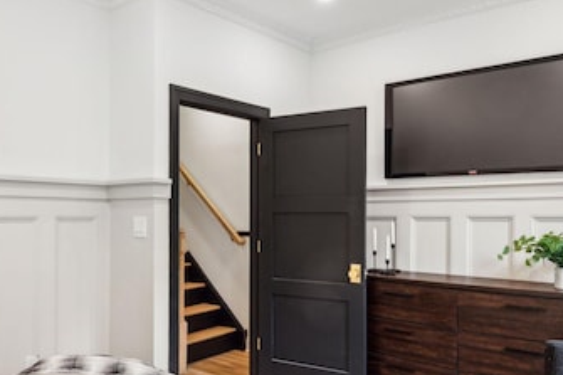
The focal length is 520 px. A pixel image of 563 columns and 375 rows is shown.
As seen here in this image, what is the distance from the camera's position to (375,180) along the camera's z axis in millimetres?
4066

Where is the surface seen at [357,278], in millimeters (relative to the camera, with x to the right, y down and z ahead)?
(478, 592, 3354)

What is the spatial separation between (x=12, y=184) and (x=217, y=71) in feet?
5.03

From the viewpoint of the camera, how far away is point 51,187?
3058 millimetres

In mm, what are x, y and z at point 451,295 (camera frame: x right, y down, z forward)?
(1005, 653, 3161)

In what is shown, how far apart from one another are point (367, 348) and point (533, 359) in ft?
3.22

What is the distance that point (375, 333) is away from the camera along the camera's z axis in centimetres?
344

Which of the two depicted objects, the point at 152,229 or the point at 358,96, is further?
the point at 358,96

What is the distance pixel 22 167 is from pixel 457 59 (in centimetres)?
294

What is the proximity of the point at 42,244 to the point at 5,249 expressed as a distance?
0.74ft

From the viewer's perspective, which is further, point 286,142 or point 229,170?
point 229,170

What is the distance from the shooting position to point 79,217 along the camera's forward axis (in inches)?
126

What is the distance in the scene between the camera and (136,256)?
10.5 ft

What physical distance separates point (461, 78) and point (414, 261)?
51.0 inches

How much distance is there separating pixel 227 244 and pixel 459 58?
101 inches

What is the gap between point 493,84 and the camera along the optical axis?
360 centimetres

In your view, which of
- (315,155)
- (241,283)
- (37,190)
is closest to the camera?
(37,190)

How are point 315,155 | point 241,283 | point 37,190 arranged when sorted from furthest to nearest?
point 241,283
point 315,155
point 37,190

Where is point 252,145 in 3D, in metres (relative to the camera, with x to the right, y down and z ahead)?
(-0.23, -0.31, 3.95)

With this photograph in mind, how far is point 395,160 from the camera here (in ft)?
13.0

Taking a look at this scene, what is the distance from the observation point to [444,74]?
379 centimetres

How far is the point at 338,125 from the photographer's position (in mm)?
3506

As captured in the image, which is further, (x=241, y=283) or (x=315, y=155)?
(x=241, y=283)
